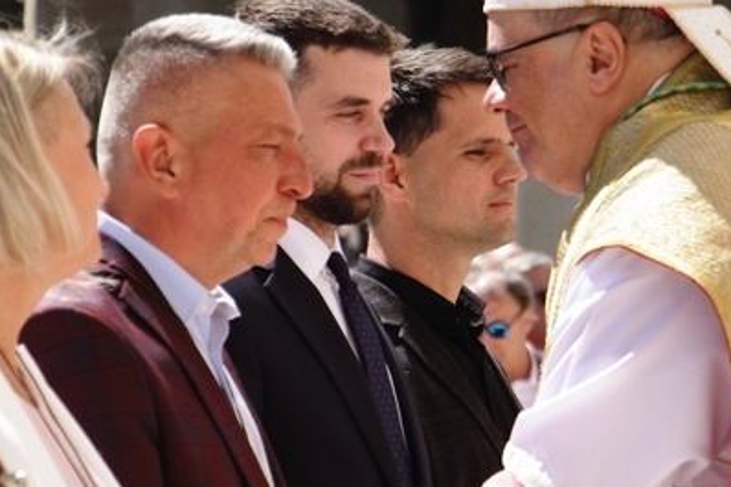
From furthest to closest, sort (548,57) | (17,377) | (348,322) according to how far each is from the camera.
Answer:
1. (348,322)
2. (548,57)
3. (17,377)

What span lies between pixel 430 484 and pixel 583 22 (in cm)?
143

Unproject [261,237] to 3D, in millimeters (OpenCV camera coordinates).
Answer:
(-175, -9, 7181)

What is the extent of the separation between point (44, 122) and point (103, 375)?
55 cm

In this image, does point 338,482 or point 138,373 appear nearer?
point 138,373

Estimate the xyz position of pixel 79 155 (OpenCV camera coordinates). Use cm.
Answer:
(-41, -13, 608)

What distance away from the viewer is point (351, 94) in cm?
889

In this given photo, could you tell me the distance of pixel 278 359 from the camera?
7908 mm

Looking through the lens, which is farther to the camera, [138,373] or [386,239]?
[386,239]

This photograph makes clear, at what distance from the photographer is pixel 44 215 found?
5.75 m

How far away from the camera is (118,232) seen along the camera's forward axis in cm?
701

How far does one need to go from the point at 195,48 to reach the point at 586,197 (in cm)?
76

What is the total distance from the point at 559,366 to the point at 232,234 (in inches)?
27.1

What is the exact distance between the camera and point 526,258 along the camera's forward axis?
55.6 ft

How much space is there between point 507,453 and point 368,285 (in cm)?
267

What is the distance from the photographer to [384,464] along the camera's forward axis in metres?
7.91

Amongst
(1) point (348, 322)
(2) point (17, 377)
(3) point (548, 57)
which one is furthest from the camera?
(1) point (348, 322)

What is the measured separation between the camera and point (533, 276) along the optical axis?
1674cm

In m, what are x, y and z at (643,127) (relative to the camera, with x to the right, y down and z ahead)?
(0.46, -0.19, 6.97)

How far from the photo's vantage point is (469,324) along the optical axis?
31.0ft

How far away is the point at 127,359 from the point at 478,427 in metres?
2.62

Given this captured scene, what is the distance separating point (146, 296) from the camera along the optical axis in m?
6.78

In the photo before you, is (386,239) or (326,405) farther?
(386,239)
